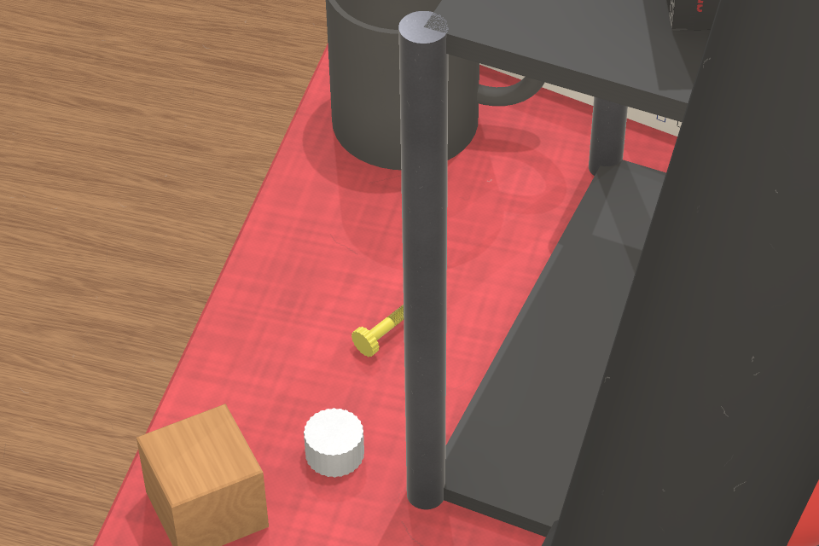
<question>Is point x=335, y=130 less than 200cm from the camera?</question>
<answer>yep</answer>
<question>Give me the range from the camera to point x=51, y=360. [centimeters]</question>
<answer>196.9cm</answer>
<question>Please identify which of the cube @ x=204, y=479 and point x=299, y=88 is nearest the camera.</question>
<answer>the cube @ x=204, y=479</answer>
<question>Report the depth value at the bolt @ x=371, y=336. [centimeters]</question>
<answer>93.0cm</answer>
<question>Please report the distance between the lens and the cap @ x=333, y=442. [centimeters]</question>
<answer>88.5cm</answer>
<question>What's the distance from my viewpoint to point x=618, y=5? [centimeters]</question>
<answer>69.2cm</answer>
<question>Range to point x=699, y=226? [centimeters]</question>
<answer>45.2cm</answer>
